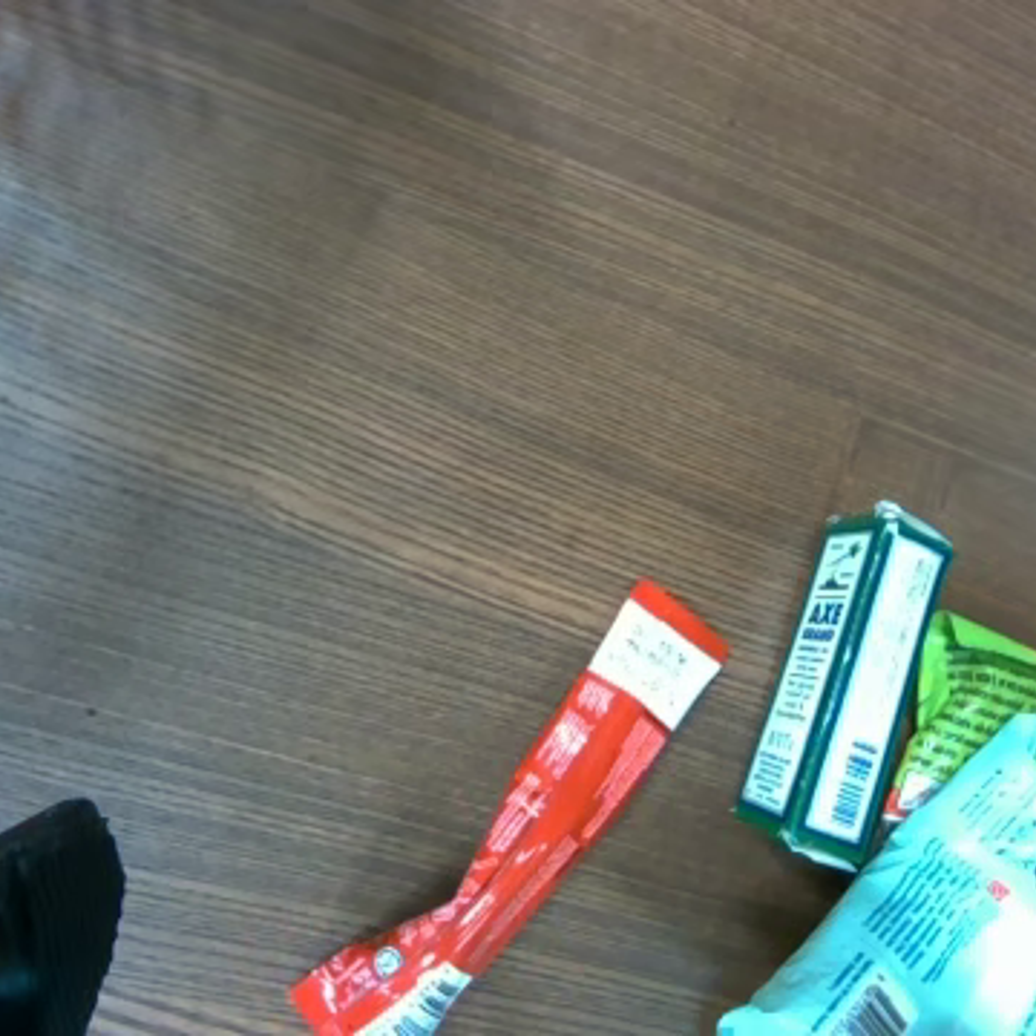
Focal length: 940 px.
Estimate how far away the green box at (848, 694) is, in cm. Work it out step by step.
Actual size ~ 9.8 cm
Endpoints: (797, 851), (908, 512)
Size in the image = sqrt((908 - 797)**2 + (851 - 512)**2) = 357 px
Depth = focal length * actual size / size in the image = 940 * 9.8 / 357 = 25.8 cm
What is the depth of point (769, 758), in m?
0.27
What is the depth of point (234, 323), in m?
0.26
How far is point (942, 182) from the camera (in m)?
0.32
